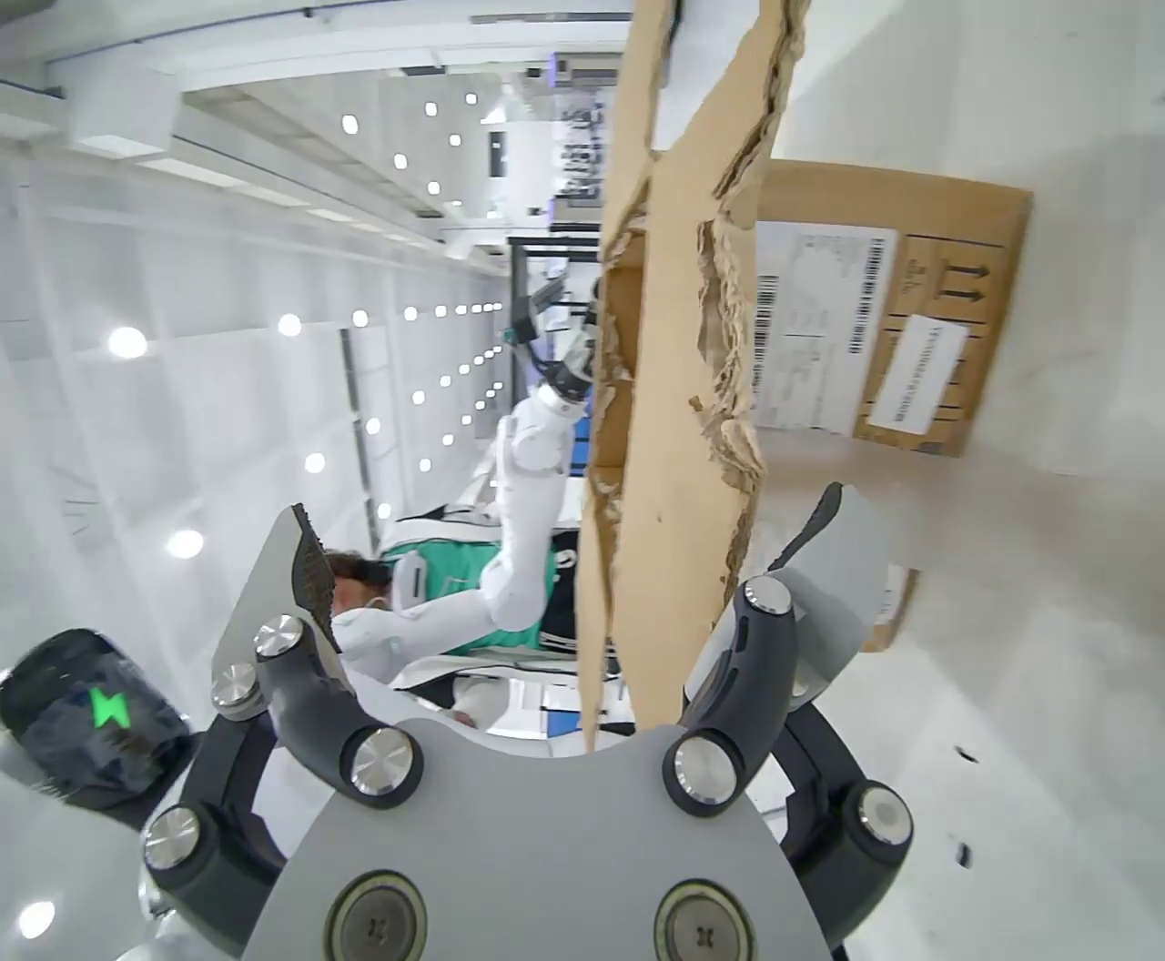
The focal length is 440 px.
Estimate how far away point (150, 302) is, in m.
3.192
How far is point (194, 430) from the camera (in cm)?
350.2
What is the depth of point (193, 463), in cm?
348.5
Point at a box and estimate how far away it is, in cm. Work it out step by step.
Position in the image: (884, 285)
Opposite edges: (857, 437), (900, 172)
Span in pixels = √((900 − 857)² + (437 − 172)²) = 268 px
Real span ≈ 11.4 cm
Depth = focal length × real span / span in pixels = 440 × 11.4 / 268 = 18.7 cm
